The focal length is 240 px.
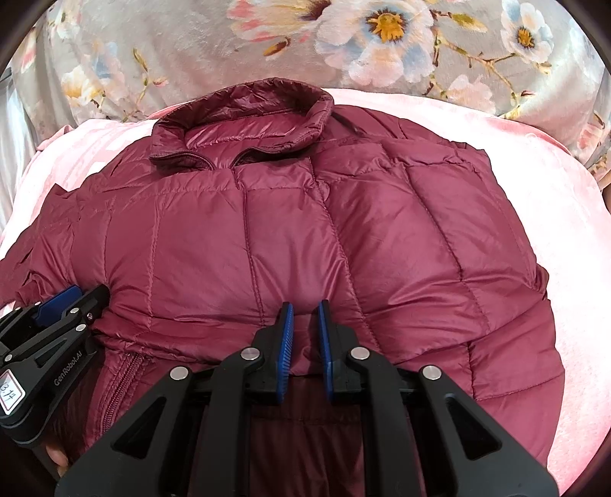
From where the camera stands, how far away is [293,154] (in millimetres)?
191

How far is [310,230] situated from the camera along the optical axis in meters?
0.147

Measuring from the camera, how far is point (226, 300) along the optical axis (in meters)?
0.120

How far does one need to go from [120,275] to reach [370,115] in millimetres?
283

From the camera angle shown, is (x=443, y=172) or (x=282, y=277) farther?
(x=443, y=172)

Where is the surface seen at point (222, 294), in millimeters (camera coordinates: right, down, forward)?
(-45, 25, 122)

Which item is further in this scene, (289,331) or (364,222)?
(364,222)

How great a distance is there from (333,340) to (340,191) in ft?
0.346

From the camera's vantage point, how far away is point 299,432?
0.279ft

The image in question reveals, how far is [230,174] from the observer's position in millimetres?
176

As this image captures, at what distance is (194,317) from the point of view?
0.378 feet

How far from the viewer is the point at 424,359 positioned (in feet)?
0.306

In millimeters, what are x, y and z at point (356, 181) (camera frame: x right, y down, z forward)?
(36, -47, 159)

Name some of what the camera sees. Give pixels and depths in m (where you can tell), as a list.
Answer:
- pink blanket (554, 229)
- jacket (306, 229): 0.147 m

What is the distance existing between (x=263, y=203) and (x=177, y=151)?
0.139 meters

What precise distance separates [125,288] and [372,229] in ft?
0.546

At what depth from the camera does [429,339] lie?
97mm

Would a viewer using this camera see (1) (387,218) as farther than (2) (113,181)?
No
